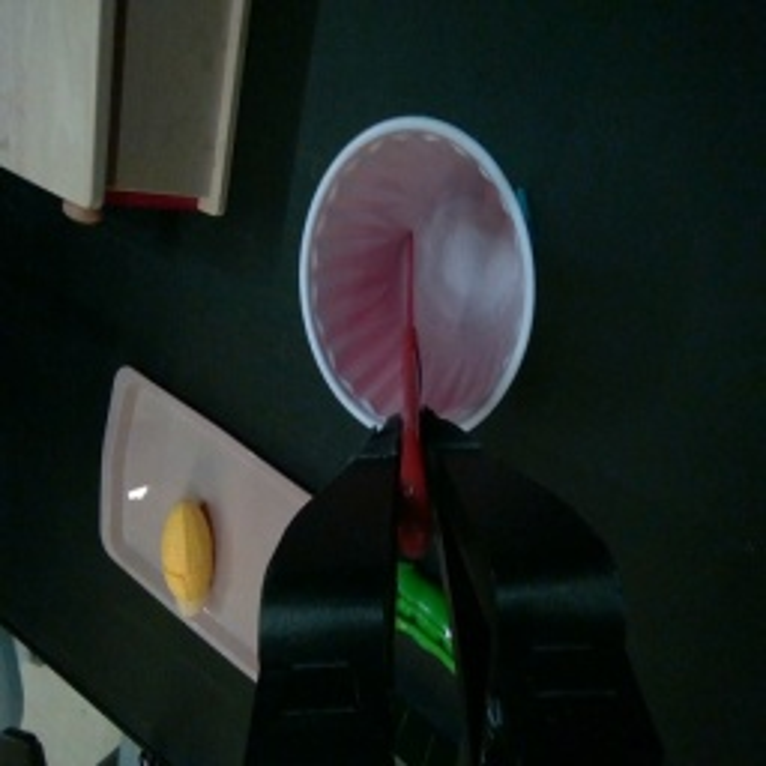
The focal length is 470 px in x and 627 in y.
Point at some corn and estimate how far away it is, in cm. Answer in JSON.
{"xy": [187, 537], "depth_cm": 36.3}
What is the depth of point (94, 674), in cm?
49.0
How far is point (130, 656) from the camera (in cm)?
46.3
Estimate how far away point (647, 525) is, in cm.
27.2
